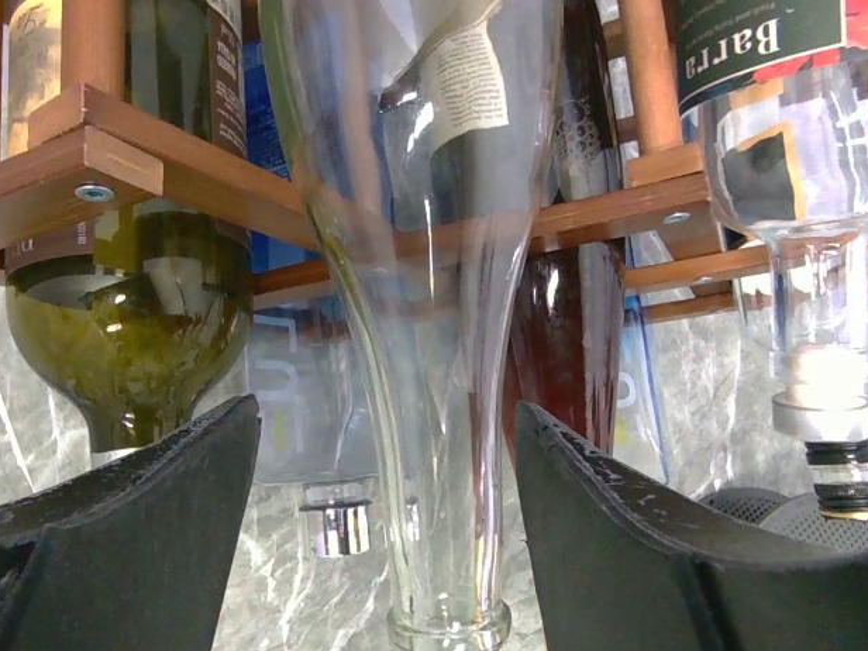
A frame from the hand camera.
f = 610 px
[request] Horizontally speaking, is the dark wine bottle at (127, 285) right of the tool tip? (Y/N)
[reply] N.
[request] From the wrist camera view, how far is the grey perforated disc at (795, 520) from the fingertips, in cm? No need to be exact. Reply in plain English.
[reply] Looks like 34 centimeters.
[request] In which lateral direction, left or right, does the wine rack at (110, 158) sit relative to the gripper? Reply in plain English.
[reply] left
[request] Operator check: the dark label at (748, 41) left or right of TCP? Reply in plain English.
[reply] My answer: right.
[request] Give the along-axis distance from the fingertip plane to the wine rack at (110, 158). (Unit: cm) No need to be exact. Reply in plain English.
[reply] Close to 3 centimeters.
